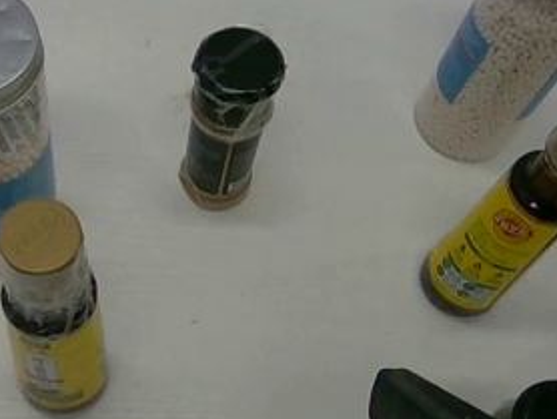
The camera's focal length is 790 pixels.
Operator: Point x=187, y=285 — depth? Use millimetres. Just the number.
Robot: 410
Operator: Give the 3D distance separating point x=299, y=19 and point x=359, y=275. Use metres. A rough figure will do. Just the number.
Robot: 0.18
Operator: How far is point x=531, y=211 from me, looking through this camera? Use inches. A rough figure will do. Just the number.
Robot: 14
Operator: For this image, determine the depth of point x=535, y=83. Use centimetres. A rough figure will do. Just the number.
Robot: 42
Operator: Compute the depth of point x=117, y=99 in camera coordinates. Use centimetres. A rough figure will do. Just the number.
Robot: 46
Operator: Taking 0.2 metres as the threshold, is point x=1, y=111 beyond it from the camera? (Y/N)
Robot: Y
